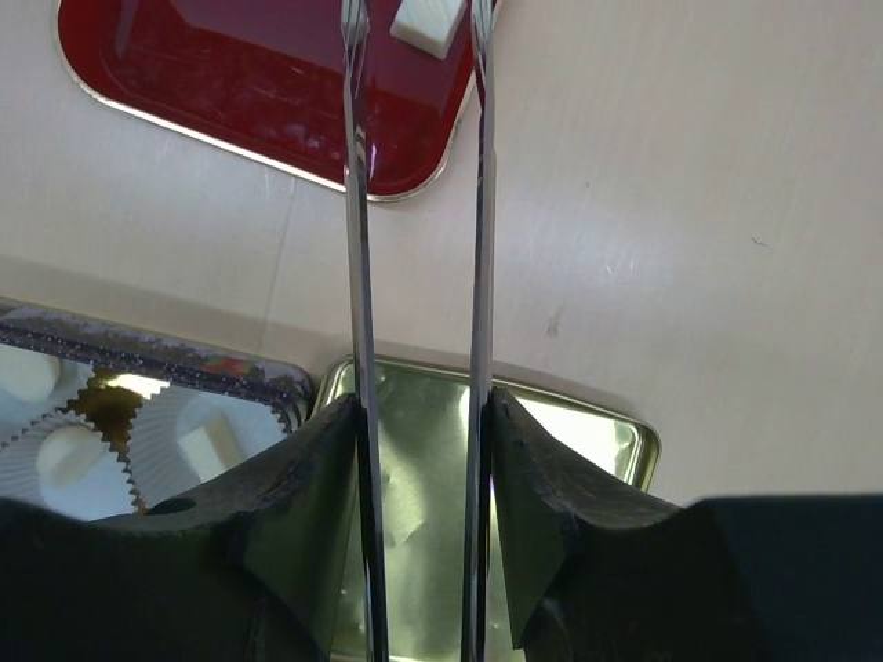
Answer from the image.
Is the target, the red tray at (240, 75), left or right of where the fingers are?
Left.

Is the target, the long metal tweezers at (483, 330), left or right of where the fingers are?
Right.

